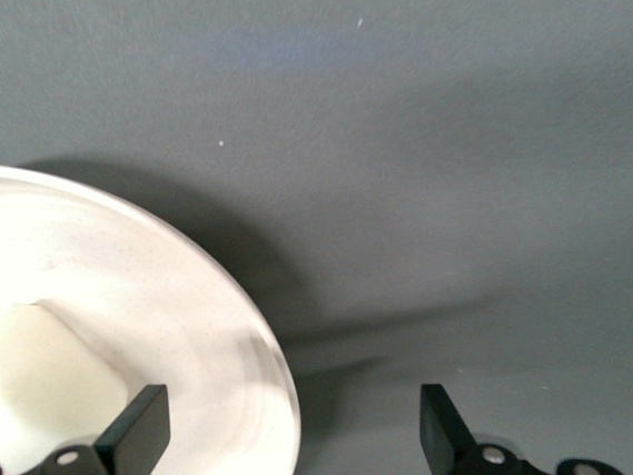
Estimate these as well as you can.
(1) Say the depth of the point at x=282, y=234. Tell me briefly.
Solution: Roughly 16.2 centimeters from the viewpoint.
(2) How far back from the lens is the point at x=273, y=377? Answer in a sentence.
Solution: The camera is 17.1 centimeters from the point at x=273, y=377.
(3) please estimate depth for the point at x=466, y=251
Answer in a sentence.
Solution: That's 16.1 centimeters.
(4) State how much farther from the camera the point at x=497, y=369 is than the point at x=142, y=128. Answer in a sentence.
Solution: That's about 3.1 centimeters.
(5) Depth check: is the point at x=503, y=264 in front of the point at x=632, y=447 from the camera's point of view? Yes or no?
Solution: Yes
